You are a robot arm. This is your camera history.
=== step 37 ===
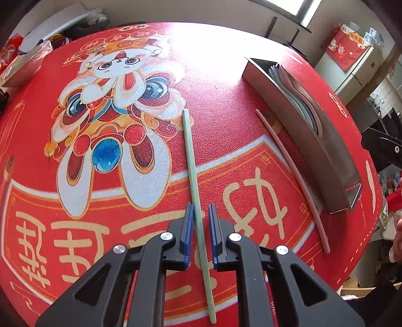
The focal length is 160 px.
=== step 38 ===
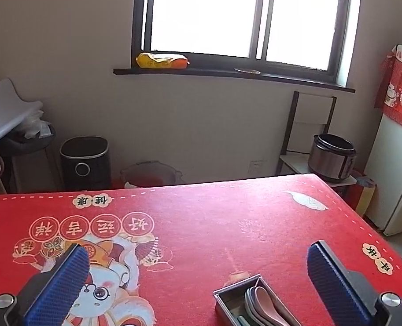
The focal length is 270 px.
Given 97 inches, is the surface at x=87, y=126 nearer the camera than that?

yes

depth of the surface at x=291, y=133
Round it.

66 inches

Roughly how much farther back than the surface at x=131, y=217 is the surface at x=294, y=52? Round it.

39 inches

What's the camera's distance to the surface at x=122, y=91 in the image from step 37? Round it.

7 inches

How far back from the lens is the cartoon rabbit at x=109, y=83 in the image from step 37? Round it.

7 inches

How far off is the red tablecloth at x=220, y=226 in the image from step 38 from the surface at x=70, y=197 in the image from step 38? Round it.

15 inches

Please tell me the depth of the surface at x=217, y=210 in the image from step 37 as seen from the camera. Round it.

5 inches

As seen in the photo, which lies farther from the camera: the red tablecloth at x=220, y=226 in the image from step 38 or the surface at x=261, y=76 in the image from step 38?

the surface at x=261, y=76 in the image from step 38

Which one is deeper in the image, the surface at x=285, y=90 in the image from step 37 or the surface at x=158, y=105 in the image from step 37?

the surface at x=285, y=90 in the image from step 37

